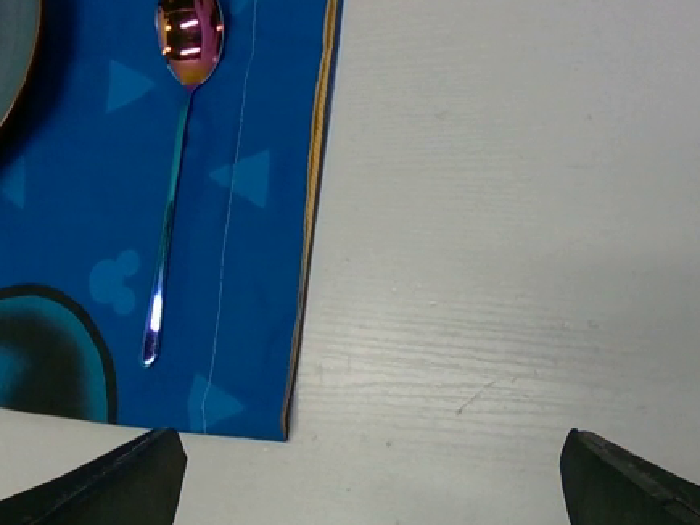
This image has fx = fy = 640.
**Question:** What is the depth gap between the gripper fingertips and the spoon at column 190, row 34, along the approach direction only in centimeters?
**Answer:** 26.0 cm

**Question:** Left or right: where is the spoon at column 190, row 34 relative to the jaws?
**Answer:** left

